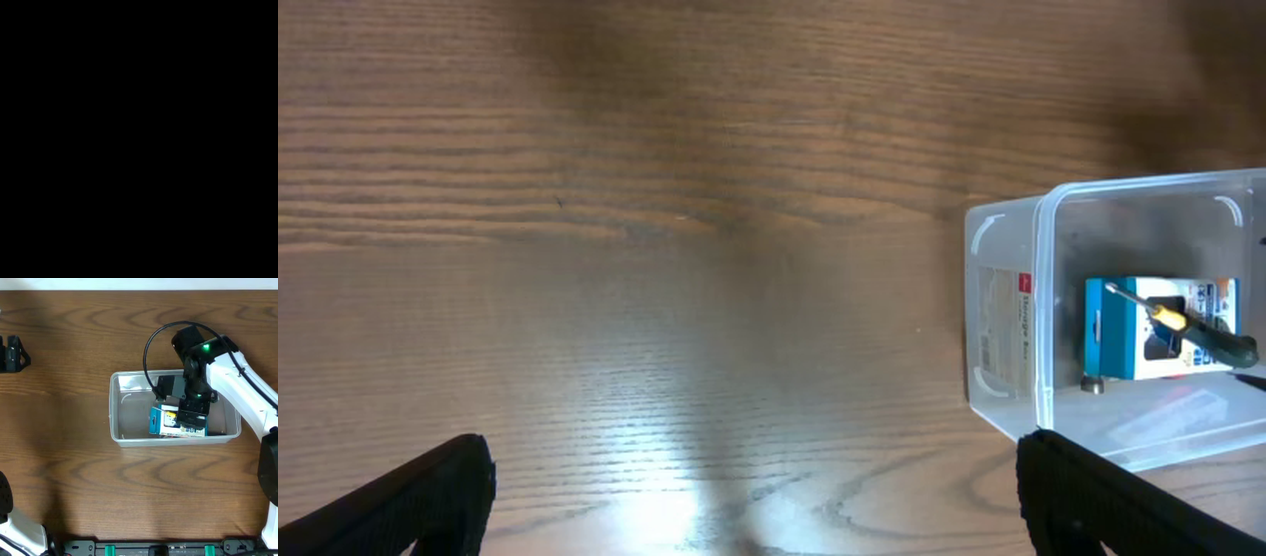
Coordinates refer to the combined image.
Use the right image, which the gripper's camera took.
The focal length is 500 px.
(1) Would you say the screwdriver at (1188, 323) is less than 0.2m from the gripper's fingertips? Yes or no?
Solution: No.
